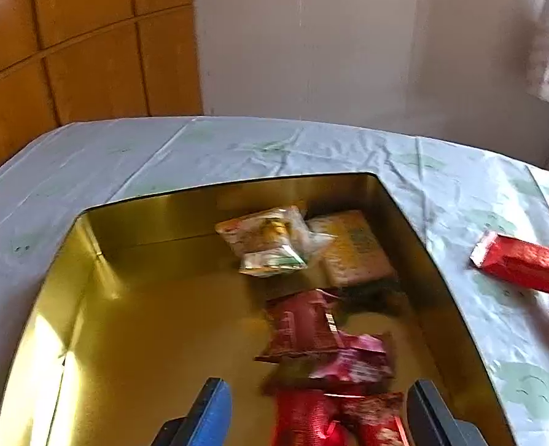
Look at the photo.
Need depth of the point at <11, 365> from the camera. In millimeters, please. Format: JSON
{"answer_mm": 184}

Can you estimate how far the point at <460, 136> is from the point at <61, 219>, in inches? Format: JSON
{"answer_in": 52.6}

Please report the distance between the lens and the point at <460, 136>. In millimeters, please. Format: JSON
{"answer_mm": 1288}

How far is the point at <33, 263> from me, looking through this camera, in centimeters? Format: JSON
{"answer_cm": 34.2}

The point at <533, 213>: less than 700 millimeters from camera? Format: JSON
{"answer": true}

